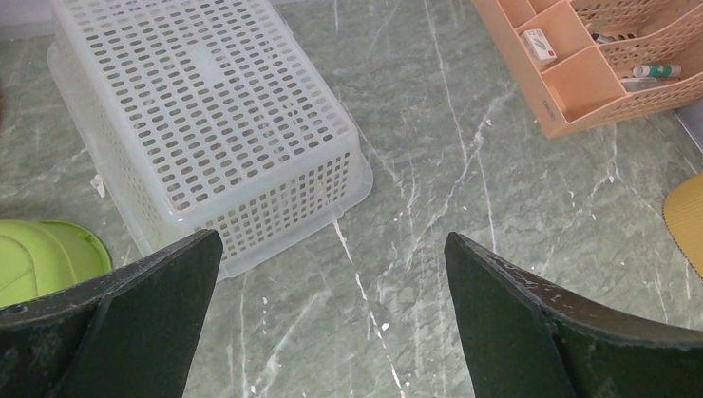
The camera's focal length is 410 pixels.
### How far off is point 238,244 from whoever took this picture? I need it in inches. Tell me briefly.
Looks like 15.9 in.

### How far is the white perforated basket at 202,104 away from point 146,135? I need it in inches. Tell me briefly.
About 2.2 in.

### Point 261,324 or point 549,129: which one is farther away from the camera? Tell me briefly.
Point 549,129 is further away.

